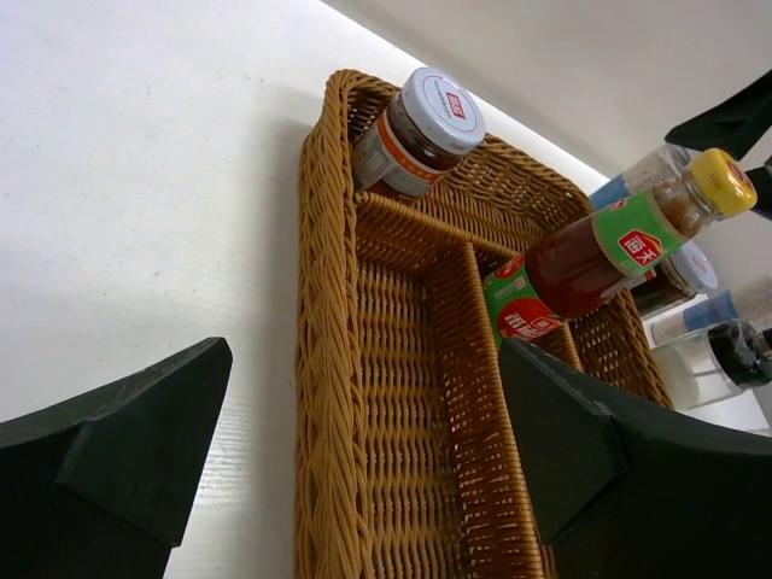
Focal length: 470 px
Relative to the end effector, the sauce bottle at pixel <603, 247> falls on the right.
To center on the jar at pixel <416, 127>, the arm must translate right.
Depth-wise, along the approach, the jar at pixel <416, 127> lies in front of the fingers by 18.0 cm.
